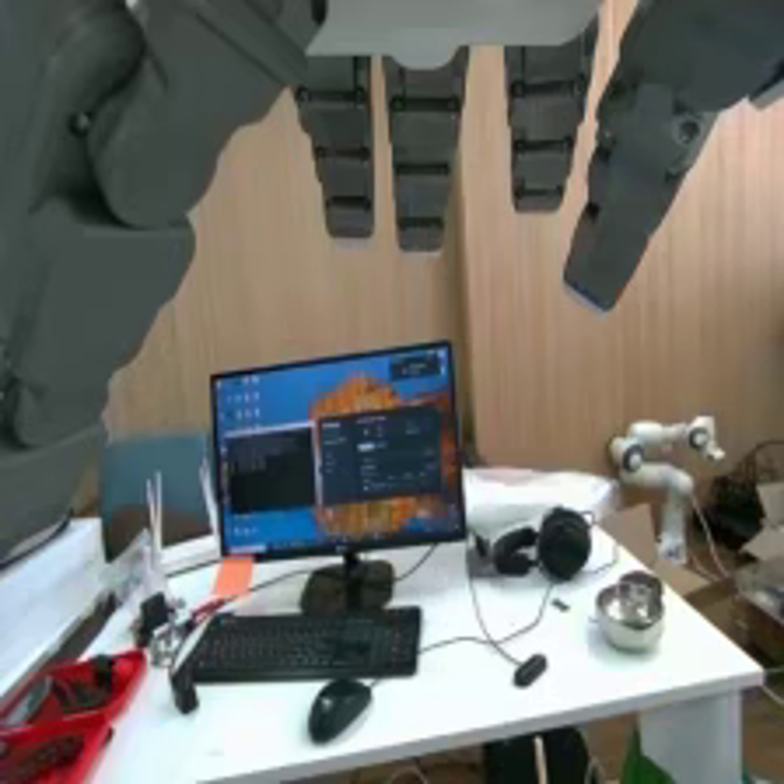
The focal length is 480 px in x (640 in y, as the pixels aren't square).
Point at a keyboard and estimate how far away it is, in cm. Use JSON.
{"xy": [376, 642], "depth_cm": 88.1}
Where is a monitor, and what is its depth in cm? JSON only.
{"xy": [351, 456], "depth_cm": 105.5}
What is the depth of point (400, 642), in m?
0.871
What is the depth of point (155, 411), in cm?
271.3
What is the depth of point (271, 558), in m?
1.063
